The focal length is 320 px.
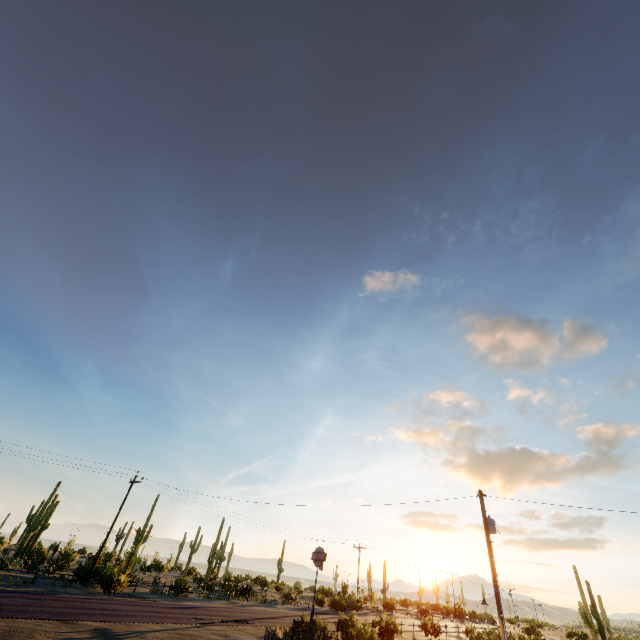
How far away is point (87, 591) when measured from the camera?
2361cm

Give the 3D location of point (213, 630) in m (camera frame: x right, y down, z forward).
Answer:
(-6.04, 17.62, 18.16)

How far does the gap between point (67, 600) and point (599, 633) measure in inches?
1964

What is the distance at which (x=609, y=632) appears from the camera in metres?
64.6

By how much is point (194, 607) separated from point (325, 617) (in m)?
15.5

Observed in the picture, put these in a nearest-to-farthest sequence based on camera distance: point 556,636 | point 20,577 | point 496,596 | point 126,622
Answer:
1. point 496,596
2. point 126,622
3. point 20,577
4. point 556,636

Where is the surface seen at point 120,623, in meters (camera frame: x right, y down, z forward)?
(-9.98, 15.18, 16.00)

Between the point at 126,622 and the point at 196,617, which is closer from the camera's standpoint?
the point at 126,622

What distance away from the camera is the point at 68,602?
18.3 metres

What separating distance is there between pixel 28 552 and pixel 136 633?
1279 inches

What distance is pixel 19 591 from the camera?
19484 millimetres

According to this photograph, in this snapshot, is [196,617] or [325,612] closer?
[196,617]

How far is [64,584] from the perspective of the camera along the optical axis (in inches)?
916

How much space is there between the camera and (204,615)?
71.1ft

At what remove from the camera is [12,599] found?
16.6 m

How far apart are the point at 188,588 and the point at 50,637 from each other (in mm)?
21884

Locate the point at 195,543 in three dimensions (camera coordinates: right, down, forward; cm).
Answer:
(-2102, 3774, 5403)

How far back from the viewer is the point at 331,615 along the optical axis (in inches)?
1406

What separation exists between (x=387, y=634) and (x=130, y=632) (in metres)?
19.2

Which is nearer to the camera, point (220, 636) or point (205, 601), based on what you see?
point (220, 636)

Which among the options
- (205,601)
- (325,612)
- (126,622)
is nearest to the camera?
(126,622)

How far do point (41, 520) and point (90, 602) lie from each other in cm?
2566

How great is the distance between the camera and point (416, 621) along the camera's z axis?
4731cm
